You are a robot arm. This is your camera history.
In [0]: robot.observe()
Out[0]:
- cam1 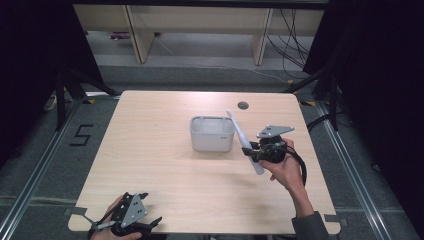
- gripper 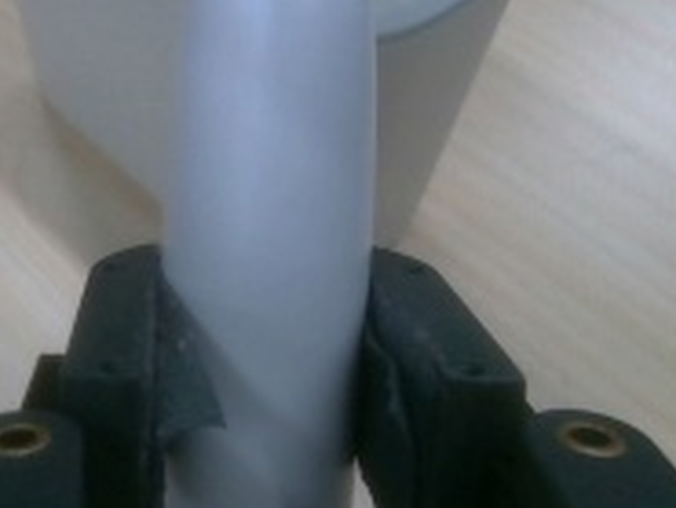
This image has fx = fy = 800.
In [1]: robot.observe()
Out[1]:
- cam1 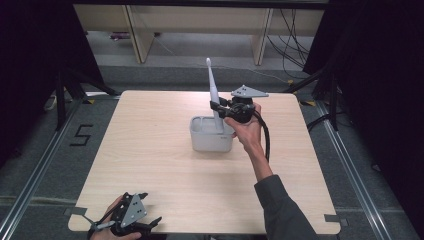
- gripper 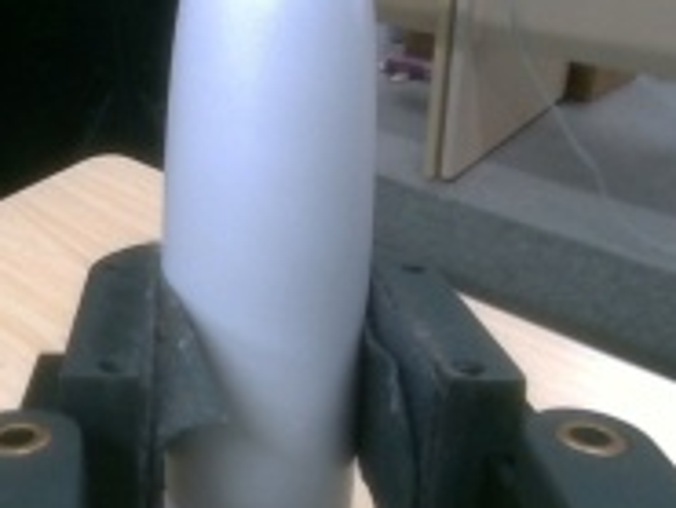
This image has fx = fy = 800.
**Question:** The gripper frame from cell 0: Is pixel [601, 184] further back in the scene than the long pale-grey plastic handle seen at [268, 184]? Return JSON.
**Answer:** {"estimate": true}

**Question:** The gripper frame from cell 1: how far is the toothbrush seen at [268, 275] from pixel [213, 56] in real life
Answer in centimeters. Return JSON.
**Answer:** {"estimate_cm": 2.5}

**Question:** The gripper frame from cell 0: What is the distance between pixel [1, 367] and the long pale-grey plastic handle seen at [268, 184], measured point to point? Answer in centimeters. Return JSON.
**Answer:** {"estimate_cm": 17.2}

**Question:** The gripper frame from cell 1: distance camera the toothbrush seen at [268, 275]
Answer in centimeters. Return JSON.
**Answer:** {"estimate_cm": 9.0}

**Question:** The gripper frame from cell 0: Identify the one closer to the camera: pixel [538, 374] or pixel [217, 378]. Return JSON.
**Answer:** {"estimate": "pixel [217, 378]"}

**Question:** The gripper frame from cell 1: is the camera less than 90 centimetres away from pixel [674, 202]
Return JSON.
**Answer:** {"estimate": false}

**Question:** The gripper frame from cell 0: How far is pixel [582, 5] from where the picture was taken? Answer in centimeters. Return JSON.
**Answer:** {"estimate_cm": 35.1}

